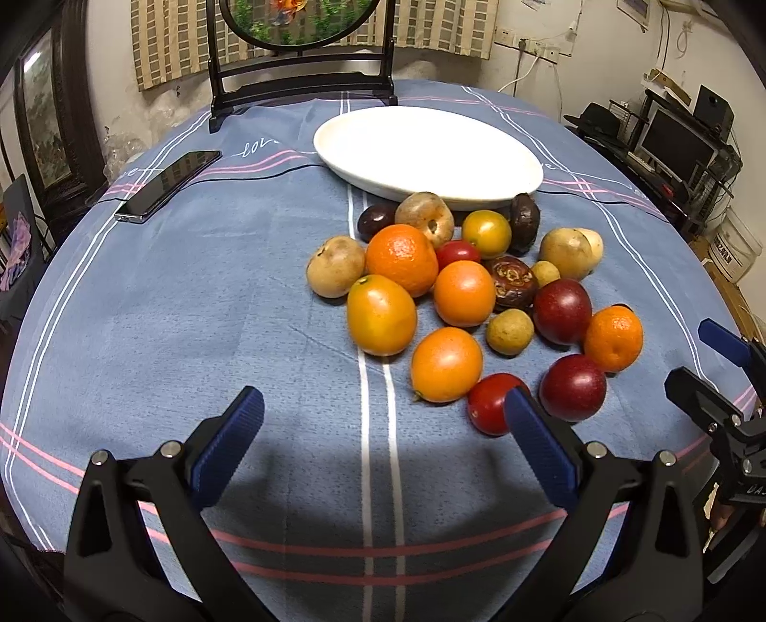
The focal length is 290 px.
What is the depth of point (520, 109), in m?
0.516
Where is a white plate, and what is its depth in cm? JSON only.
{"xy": [426, 148], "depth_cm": 32.8}
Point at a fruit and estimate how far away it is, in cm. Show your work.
Pixel: (459, 292)
Edge pixels: (433, 294), (495, 294)
Size in pixels = 495 - 433 = 62 px
Physical size ≈ 3.6 cm
Depth = focal length × physical size / size in pixels = 290 × 3.6 / 62 = 16.8 cm
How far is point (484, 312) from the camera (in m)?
0.160
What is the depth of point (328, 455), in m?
0.124
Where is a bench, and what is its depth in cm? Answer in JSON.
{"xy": [191, 311], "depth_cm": 17.1}
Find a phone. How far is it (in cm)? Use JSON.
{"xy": [167, 184], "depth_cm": 26.7}
